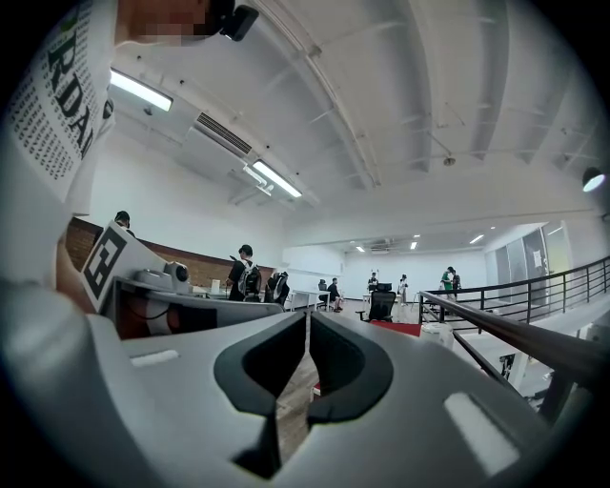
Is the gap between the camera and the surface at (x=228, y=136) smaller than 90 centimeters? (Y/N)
N
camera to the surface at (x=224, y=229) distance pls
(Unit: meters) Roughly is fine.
about 2.90 meters
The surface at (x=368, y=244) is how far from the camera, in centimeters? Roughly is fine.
about 533 centimeters
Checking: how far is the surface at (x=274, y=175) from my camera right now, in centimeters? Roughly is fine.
about 222 centimeters
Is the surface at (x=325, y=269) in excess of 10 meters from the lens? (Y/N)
N
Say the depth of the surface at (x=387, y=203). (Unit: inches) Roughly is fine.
about 109 inches
